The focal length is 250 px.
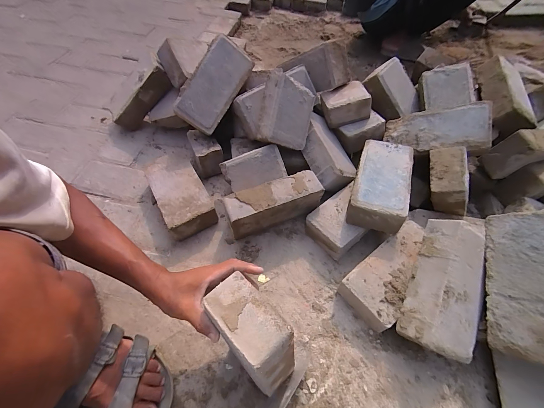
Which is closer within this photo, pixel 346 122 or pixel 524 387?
pixel 524 387

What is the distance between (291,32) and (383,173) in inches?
47.96

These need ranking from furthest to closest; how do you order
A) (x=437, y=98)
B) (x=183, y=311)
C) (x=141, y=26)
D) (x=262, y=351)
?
(x=141, y=26) → (x=437, y=98) → (x=183, y=311) → (x=262, y=351)

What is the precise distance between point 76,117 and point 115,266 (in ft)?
2.166

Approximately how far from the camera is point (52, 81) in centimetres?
86.4

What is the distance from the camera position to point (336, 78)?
61.7 cm

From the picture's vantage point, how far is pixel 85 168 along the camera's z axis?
0.657m

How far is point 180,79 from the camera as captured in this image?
2.095 feet

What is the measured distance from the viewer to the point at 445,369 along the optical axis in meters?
0.432

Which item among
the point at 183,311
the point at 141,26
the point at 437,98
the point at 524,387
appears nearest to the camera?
the point at 183,311

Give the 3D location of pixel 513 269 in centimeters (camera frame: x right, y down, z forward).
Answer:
(36.5, 9.8, 38.0)

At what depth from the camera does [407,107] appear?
2.203 ft

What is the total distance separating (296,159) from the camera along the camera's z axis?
25.69 inches

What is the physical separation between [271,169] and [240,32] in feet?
3.533

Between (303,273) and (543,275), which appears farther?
(303,273)

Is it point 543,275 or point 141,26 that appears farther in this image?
point 141,26

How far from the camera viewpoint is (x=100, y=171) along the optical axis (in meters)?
0.662

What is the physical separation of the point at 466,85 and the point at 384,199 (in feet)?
1.250

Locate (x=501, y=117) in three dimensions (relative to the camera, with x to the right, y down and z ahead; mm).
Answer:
(557, -211, 611)

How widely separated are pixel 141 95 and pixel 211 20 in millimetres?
826

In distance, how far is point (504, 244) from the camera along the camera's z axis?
1.309ft

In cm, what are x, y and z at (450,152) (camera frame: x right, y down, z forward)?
(37.5, -10.9, 53.0)

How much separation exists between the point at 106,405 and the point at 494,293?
2.025 ft
